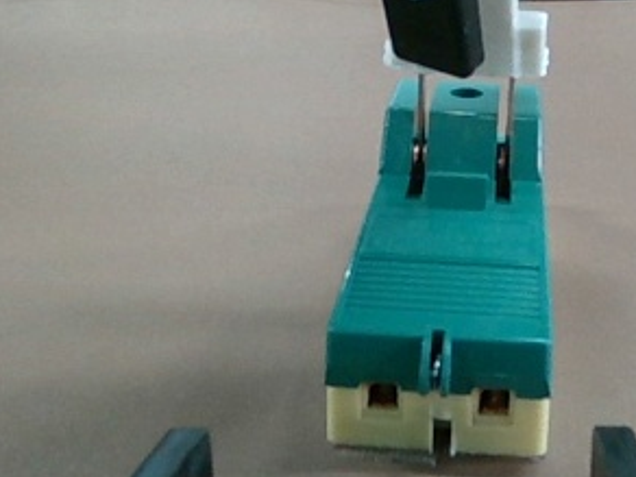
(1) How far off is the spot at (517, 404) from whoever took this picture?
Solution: About 16.0 centimetres.
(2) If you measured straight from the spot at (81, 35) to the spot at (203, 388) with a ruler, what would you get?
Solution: About 37.3 centimetres.
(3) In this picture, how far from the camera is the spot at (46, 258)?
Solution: About 26.8 centimetres.
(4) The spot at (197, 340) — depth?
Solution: About 21.9 centimetres.
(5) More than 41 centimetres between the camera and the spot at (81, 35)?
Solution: Yes.
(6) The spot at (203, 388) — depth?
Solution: About 20.1 centimetres.
